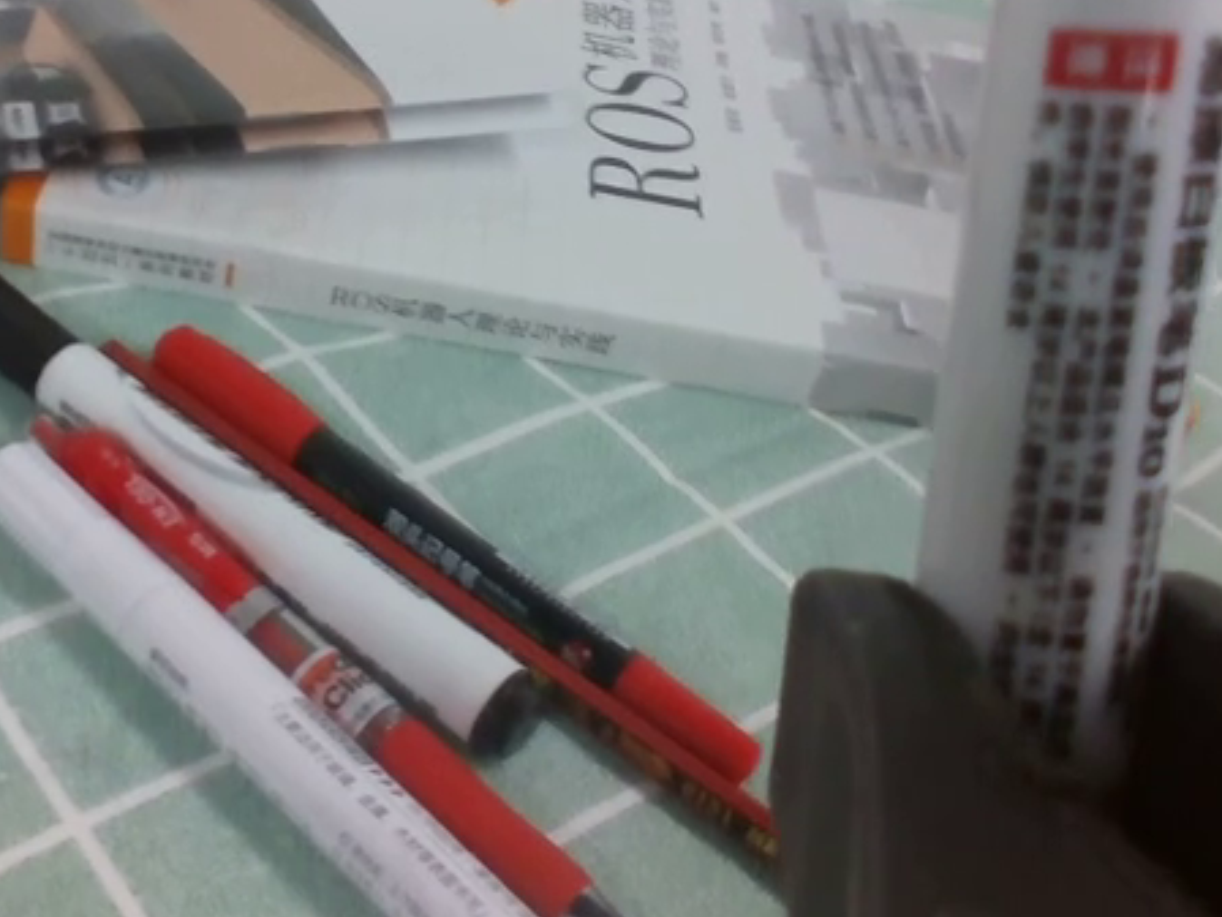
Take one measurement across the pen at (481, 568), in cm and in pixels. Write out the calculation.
Real size: about 14.2 cm
Edges: (165, 338), (754, 767)
Size in pixels = sqrt((754 - 165)^2 + (767 - 338)^2) = 729 px
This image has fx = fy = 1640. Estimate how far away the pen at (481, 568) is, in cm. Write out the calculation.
Distance from the camera = focal length * real size / size in pixels = 1640 * 14.2 / 729 = 31.9 cm
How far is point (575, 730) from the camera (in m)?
0.283
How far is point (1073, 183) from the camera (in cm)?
9.5
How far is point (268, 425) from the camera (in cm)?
32.3
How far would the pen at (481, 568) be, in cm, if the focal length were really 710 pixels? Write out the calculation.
Distance from the camera = focal length * real size / size in pixels = 710 * 14.2 / 729 = 13.8 cm
